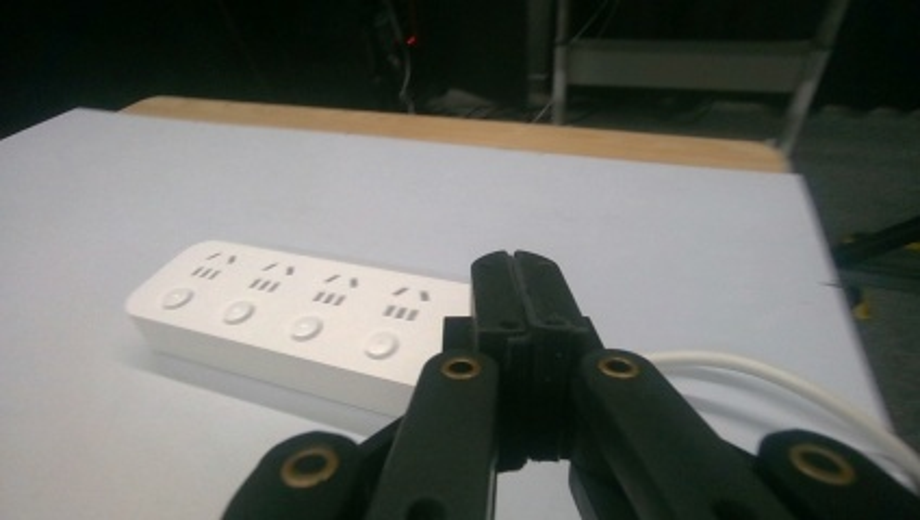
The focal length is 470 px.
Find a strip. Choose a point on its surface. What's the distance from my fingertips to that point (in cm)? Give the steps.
Where the fingertips would meet: at (496, 287), depth ≈ 11.2 cm
Strip: at (294, 315), depth ≈ 24.6 cm
Forward = object depth - fingertip depth = 24.6 - 11.2 = 13.4 cm
Right of the fingertips ≈ -9.5 cm
Down from the fingertips ≈ 2.2 cm
Total distance = √(forward² + right² + down²) = √(13.4² + (-9.5)² + 2.2²) = 16.6 cm
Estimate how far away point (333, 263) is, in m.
0.277
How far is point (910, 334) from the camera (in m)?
1.017
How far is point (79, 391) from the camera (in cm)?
25.4
